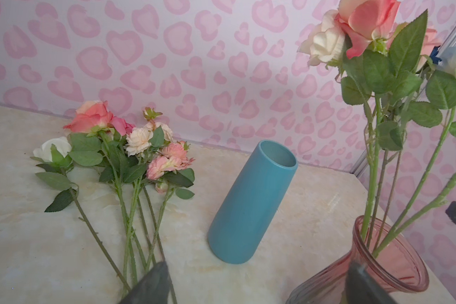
When the tall blue vase is moved to the bloom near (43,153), is the motion up or down in the image?
Up.
The tall blue vase is where the bloom has to end up. Which way does it move, left or right?
Right.
Looking at the gripper camera image, is the tall blue vase narrower than 7 inches? True or false?
True.
